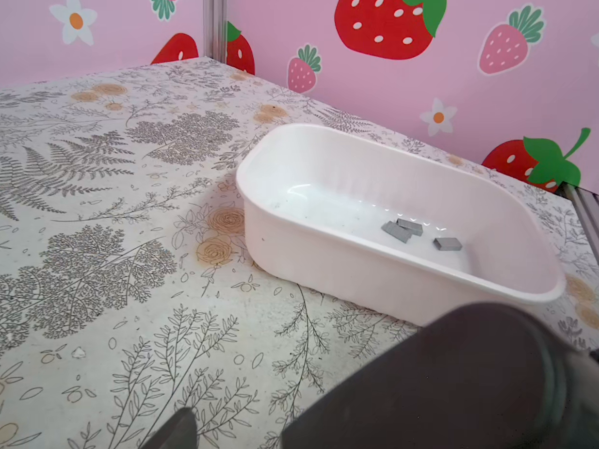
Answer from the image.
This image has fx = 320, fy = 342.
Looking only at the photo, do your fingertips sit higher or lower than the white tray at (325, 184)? lower
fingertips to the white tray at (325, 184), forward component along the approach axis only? about 275 mm
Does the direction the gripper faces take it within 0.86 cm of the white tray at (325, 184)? no
